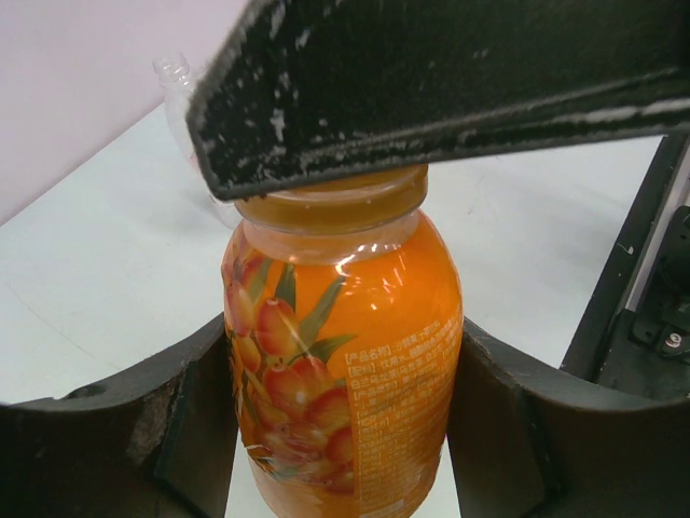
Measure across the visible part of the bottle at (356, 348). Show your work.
Actual size: about 5.6 cm
Edges: (231, 366), (461, 334)
Apparent size = sqrt((461 - 231)^2 + (366 - 334)^2) = 232 px
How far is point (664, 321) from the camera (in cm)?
42.2
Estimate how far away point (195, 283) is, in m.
0.510
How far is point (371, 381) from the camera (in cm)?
8.1
